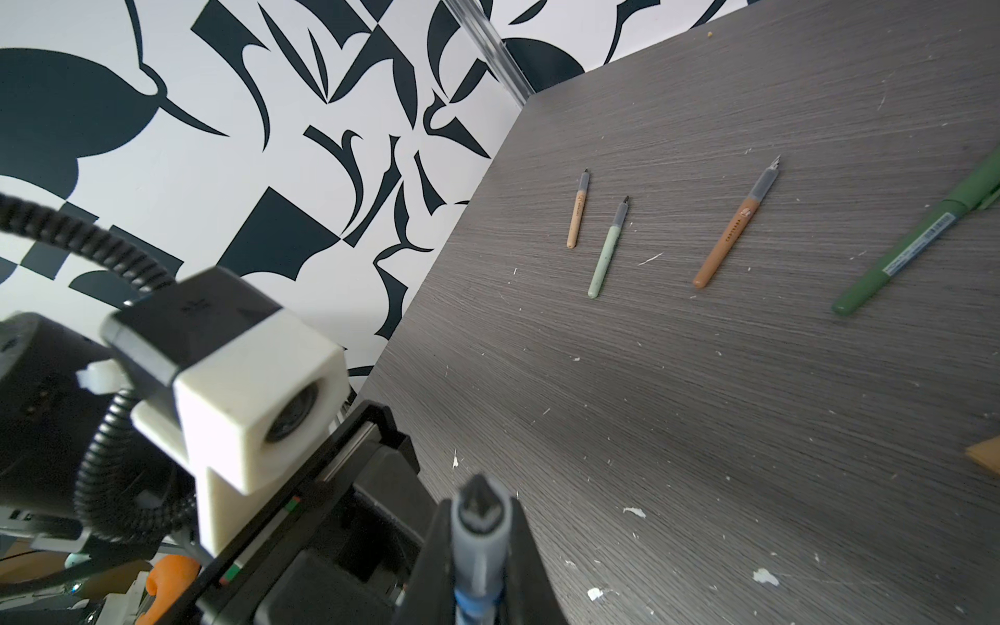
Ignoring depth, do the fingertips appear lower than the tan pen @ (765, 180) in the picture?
yes
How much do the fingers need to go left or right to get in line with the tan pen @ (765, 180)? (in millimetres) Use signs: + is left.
-246
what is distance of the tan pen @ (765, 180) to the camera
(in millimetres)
292
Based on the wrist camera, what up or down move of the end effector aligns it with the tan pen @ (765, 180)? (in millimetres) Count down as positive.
-51
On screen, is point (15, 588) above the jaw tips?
no
